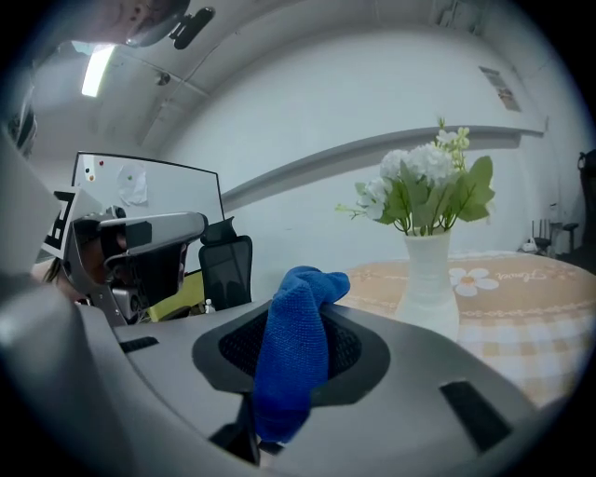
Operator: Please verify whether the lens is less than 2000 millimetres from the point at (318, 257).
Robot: Yes
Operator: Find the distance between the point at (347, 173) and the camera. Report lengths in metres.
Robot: 0.989 metres
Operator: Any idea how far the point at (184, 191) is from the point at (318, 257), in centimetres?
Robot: 124.5 centimetres
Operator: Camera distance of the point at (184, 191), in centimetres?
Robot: 94.1 centimetres
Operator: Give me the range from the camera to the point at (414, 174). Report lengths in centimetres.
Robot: 9.5 centimetres
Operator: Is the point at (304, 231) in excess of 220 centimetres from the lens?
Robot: No
